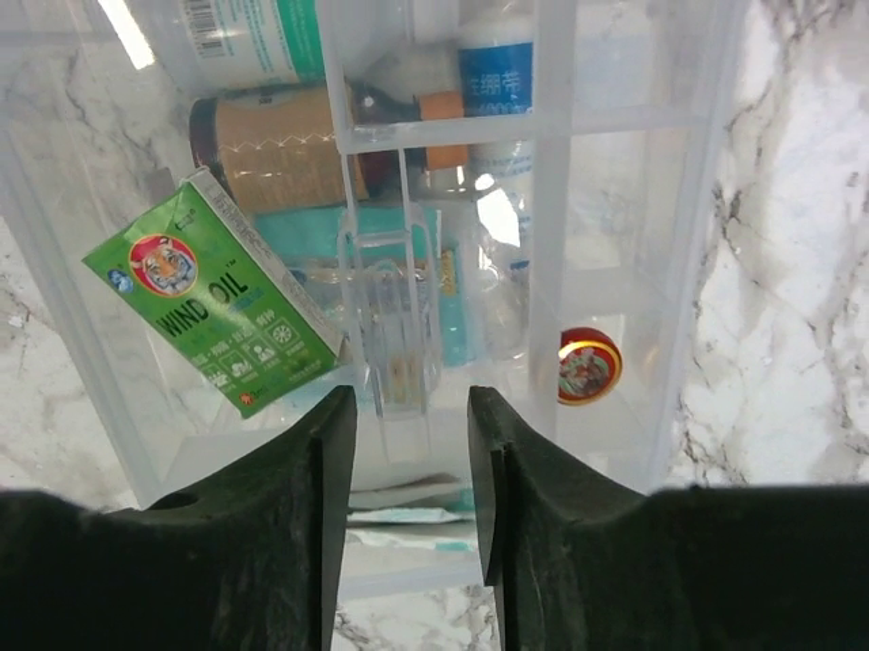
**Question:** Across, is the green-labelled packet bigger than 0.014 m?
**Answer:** yes

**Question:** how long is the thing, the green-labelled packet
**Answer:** 0.054 m

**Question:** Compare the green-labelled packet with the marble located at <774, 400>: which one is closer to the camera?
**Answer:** the green-labelled packet

